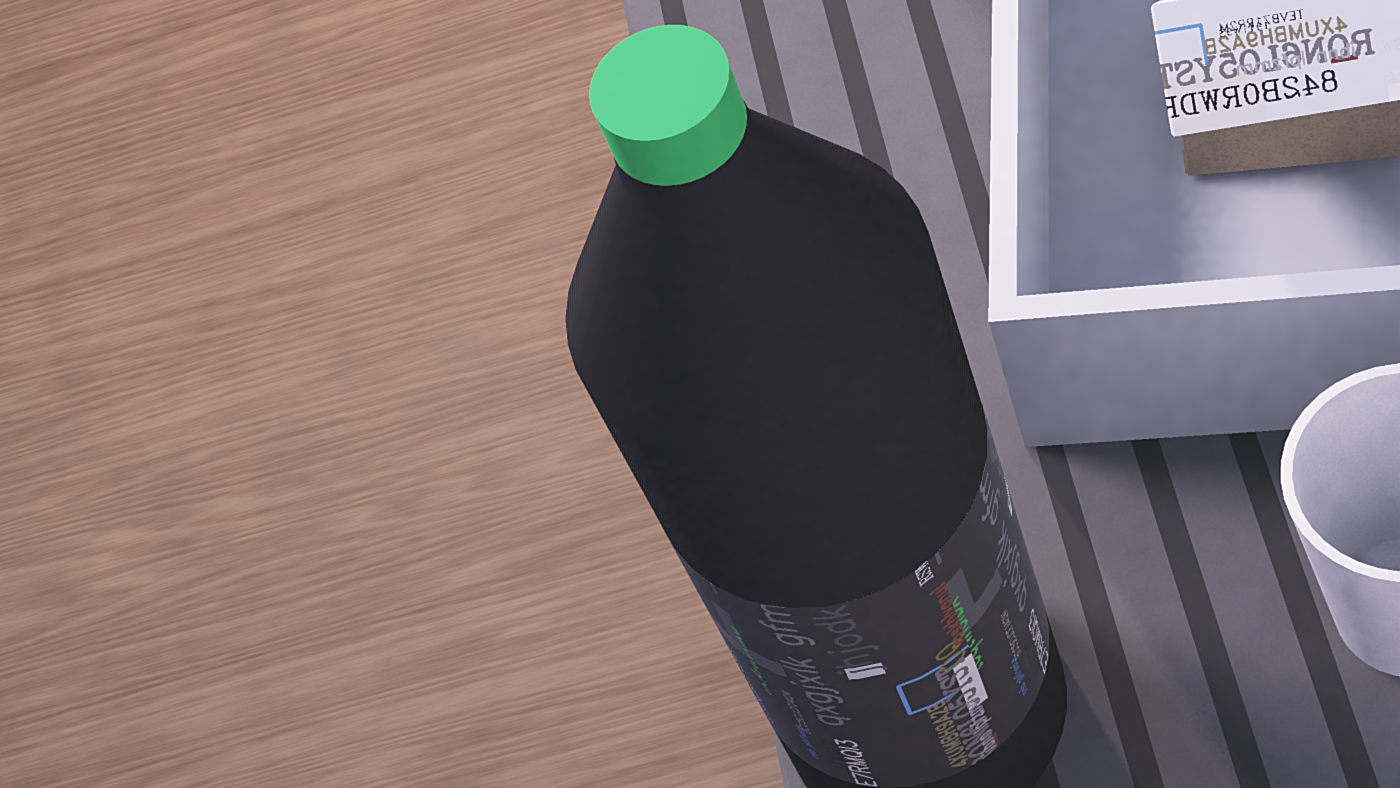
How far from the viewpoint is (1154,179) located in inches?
34.04

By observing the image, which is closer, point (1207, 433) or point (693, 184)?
point (693, 184)

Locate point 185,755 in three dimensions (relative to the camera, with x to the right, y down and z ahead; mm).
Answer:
(-311, 219, 1560)

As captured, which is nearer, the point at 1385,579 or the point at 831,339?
the point at 831,339

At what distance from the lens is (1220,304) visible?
2.459 ft

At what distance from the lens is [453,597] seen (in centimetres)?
157.1

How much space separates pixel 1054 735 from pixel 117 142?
1.227m

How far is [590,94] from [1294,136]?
37.1cm

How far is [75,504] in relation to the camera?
168.1cm

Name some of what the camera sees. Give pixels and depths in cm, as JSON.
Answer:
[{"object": "bottle", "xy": [810, 432], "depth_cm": 57.3}]

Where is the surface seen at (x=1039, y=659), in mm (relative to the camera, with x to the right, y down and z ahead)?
(96, 75, 731)

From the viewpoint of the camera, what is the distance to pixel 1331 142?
83.8 centimetres

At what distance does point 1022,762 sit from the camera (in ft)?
2.464

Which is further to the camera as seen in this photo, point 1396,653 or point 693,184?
point 1396,653

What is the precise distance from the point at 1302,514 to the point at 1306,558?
87 millimetres

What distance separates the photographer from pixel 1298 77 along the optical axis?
72.8 cm

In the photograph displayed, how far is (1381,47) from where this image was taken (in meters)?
0.719

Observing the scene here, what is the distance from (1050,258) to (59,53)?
3.990 feet
